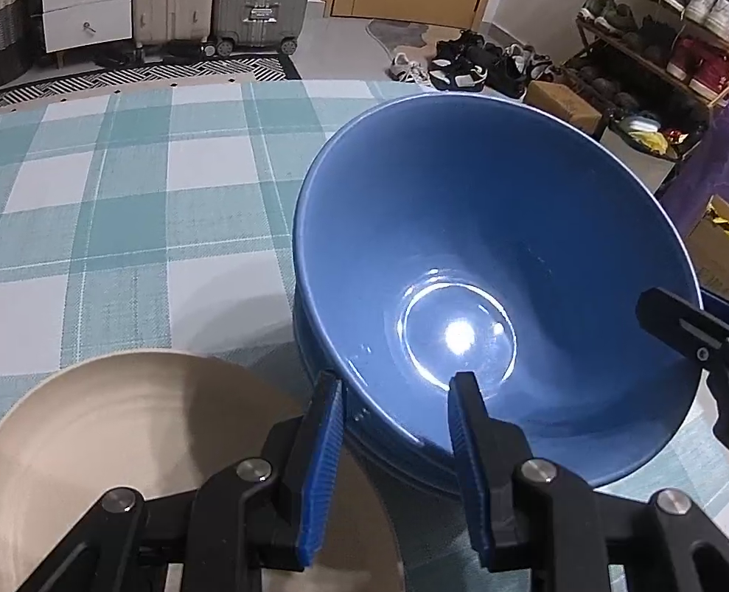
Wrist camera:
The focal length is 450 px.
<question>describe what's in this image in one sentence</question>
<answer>A black gripper is at the rim of a tilted blue bowl next to a beige plate on a teal and white checked tablecloth, with shoes and suitcases in the background.</answer>
<question>What's the straight distance from the blue bowl at (481, 246) over to the table at (39, 217)?</question>
<answer>0.398m</answer>
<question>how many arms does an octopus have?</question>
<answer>An octopus has eight arms.</answer>
